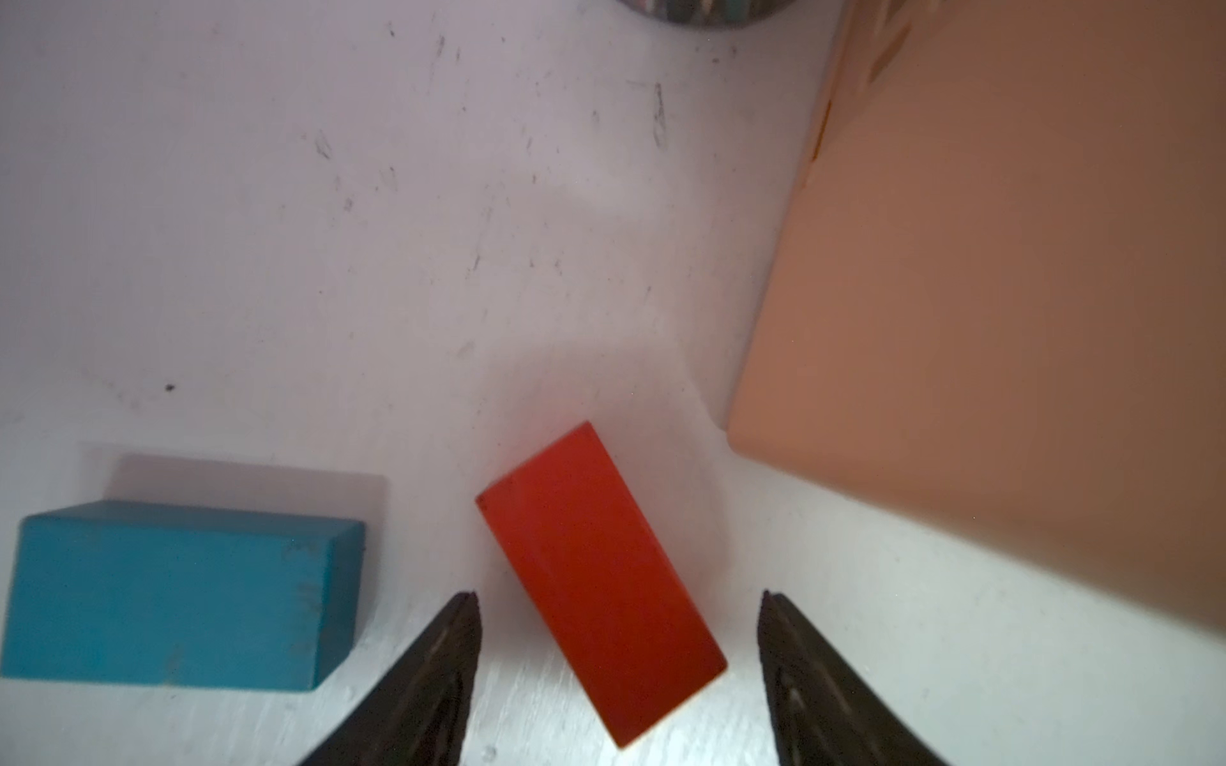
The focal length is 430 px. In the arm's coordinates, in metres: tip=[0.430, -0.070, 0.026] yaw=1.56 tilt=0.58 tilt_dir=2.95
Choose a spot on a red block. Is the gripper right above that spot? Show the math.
Red block: at (564, 517)
Spot straight below the gripper: (615, 618)
Gap right in the picture ≈ -0.011 m
Gap up in the picture ≈ 0.021 m
Picture right, in the arm's axes = (cos(yaw), sin(yaw)) = (cos(1.56), sin(1.56)) = (0.011, 1.000)
Picture up, in the arm's axes = (-sin(yaw), cos(yaw)) = (-1.000, 0.011)
Move = gap right × picture right + gap up × picture up = -0.011 × (0.011, 1.000) + 0.021 × (-1.000, 0.011) = (-0.021, -0.011) m
New position = tip + move = (0.430, -0.070) + (-0.021, -0.011) = (0.409, -0.081) m
Distance to move = √((-0.021)² + (-0.011)²) = 0.024 m
Lined up (within 0.02 m)? 0.024 ≥ 0.02, so no
